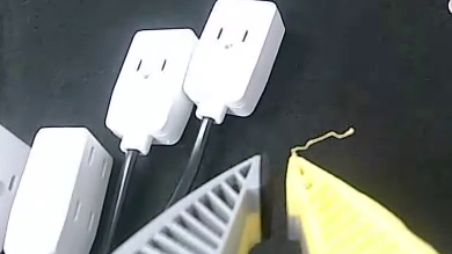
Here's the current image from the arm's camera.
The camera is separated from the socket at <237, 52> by 23.4 centimeters.
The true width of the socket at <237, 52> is 3.5 centimeters.
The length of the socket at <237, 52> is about 6.0 centimeters.
